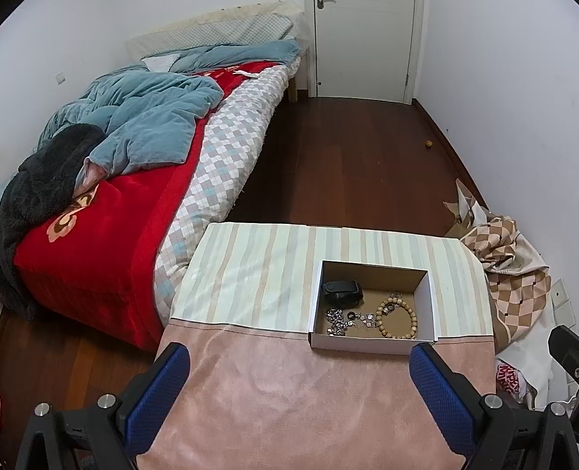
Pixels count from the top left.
At what distance from the camera does pixel 312,368 appear in centimeters?

35.3

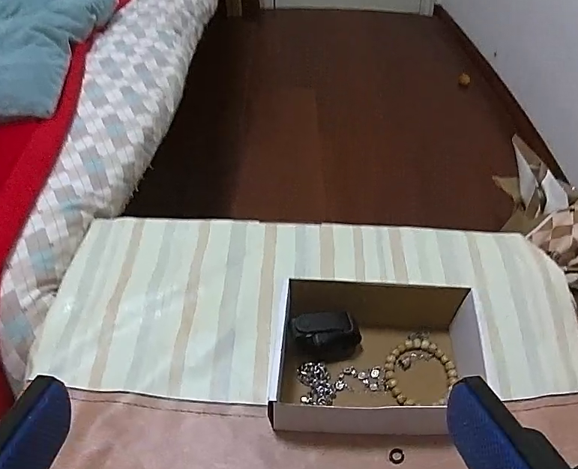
At what distance from the camera does pixel 477,362 appear in centimeters?

35.9

